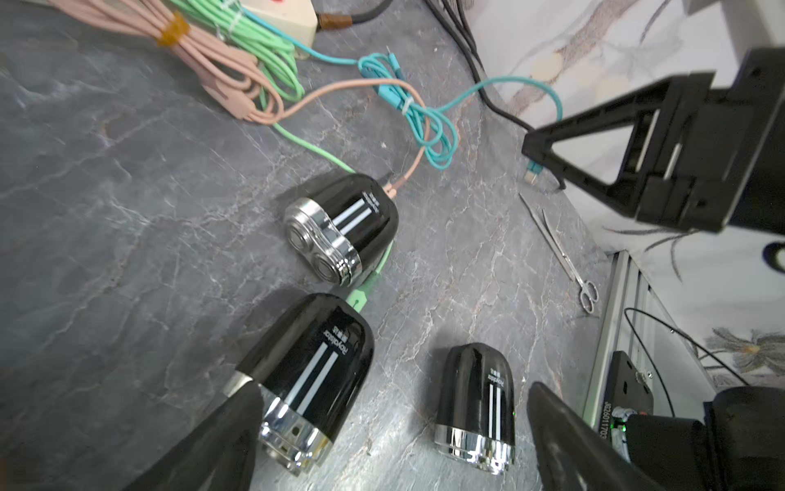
Q: What's the along-axis gap between the gripper tips and the black electric shaver at (309,360)? [cm] Just the number.
A: 2.7
Q: How should I move, left or right, to get my gripper in line with the black electric shaver at (309,360)?
A: left
